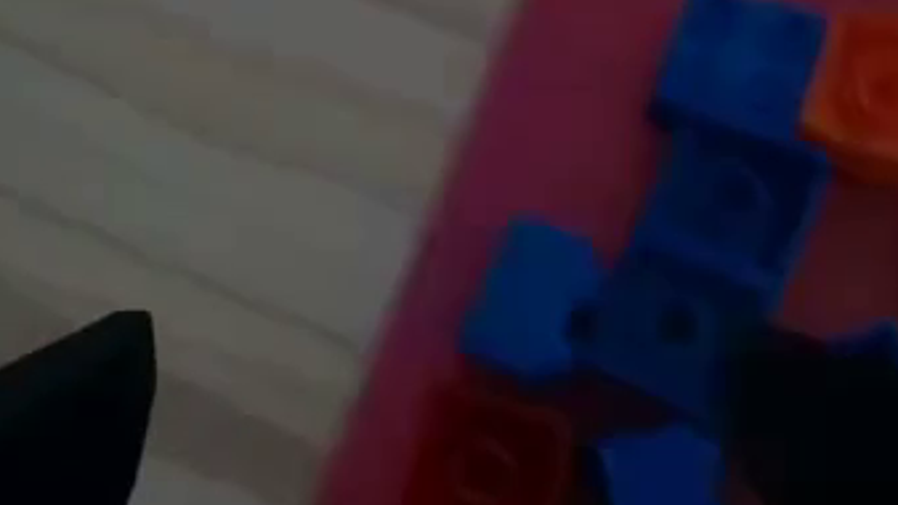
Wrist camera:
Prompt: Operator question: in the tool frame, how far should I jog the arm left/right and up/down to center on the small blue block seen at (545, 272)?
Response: Right by 2.8 cm, then down by 2.5 cm

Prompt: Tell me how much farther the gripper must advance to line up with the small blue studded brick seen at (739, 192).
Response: 8.8 cm

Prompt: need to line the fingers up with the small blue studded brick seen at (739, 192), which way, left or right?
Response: Right

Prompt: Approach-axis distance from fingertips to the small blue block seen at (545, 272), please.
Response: 7.4 cm

